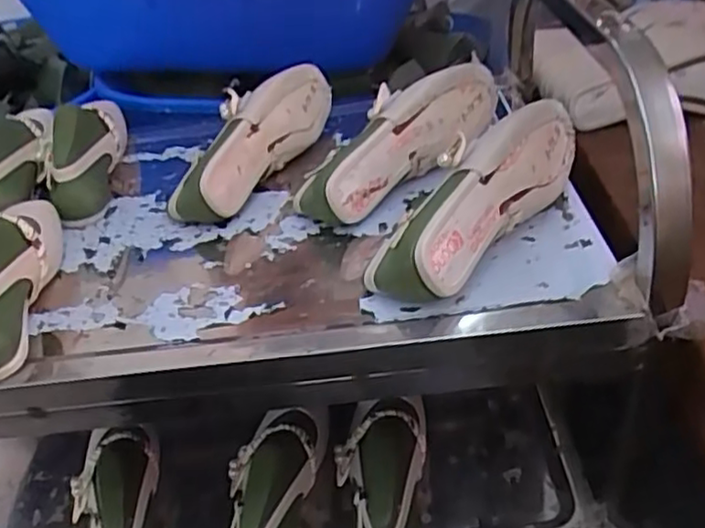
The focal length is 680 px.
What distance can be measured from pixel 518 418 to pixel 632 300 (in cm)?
30.5

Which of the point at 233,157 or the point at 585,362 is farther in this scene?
the point at 233,157

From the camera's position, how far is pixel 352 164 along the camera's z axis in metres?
0.580

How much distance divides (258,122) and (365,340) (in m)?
0.295

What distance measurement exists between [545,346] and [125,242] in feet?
1.334

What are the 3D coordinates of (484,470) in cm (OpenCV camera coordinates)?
(13.9, 21.8, 71.7)

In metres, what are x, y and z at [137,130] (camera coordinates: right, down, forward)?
(-0.286, -0.178, 0.893)

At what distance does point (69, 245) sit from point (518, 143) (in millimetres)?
444

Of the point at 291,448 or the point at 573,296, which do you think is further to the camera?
the point at 291,448

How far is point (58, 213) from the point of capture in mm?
690

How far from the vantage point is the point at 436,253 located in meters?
0.472

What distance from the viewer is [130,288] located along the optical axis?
58.7 centimetres

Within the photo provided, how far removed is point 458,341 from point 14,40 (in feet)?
3.978

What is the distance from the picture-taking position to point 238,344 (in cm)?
50.1

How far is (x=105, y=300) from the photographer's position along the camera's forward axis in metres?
0.573

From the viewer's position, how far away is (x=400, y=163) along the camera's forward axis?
605 mm

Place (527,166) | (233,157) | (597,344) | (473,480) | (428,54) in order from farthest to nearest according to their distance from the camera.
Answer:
1. (428,54)
2. (473,480)
3. (233,157)
4. (527,166)
5. (597,344)

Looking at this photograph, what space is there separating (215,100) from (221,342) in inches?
17.35

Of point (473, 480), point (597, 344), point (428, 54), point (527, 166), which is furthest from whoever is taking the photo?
point (428, 54)

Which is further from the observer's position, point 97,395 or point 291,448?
point 291,448

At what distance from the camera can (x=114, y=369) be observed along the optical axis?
0.491m

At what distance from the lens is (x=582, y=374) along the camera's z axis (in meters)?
0.490

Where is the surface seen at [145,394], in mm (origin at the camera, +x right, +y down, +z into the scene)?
(-154, 97, 498)
